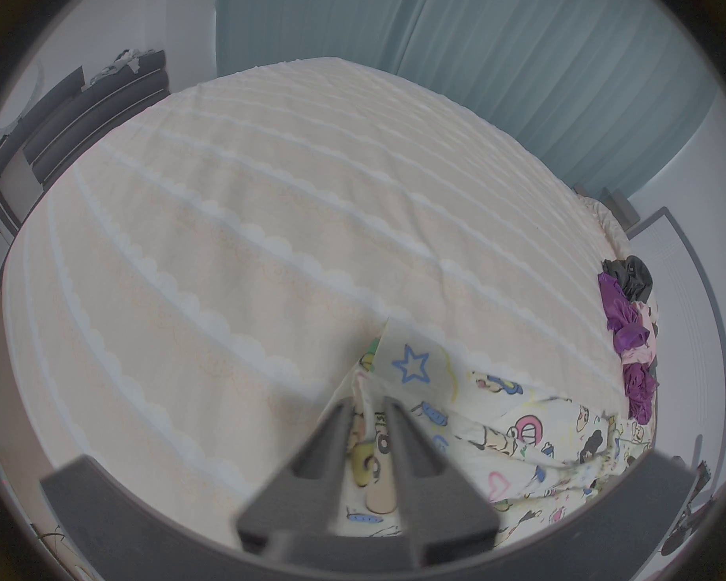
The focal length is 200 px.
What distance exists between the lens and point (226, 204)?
0.541ft

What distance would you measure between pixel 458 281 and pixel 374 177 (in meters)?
0.16

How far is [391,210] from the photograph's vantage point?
0.694ft

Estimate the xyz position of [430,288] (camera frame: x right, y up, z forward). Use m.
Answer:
(0.061, 0.002, 0.178)

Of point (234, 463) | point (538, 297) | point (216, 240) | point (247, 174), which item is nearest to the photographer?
point (234, 463)

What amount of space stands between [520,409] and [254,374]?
215 mm

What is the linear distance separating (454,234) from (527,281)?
0.404 ft

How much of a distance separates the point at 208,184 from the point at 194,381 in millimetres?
189

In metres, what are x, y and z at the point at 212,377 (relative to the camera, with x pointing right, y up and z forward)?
(-0.097, -0.055, 0.107)

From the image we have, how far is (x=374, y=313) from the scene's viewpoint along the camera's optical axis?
15.6 cm

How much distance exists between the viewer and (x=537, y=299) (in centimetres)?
21.7

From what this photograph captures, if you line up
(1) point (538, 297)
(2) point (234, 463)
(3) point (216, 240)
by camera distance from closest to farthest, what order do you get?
1. (2) point (234, 463)
2. (3) point (216, 240)
3. (1) point (538, 297)

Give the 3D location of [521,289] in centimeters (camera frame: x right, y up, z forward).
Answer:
(19.8, 0.2, 21.5)

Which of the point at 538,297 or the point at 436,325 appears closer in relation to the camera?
the point at 436,325

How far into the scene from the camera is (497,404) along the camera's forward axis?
0.418 ft

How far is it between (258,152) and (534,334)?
392mm

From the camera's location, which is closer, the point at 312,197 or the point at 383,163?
the point at 312,197

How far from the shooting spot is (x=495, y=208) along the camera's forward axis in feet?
0.92

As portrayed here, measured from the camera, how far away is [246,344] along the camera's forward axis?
12.3cm

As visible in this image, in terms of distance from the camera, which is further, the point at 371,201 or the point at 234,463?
the point at 371,201

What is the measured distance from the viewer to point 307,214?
0.18 m

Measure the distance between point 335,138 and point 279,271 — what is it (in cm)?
23.1

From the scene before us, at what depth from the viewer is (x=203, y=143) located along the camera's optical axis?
19.7 centimetres
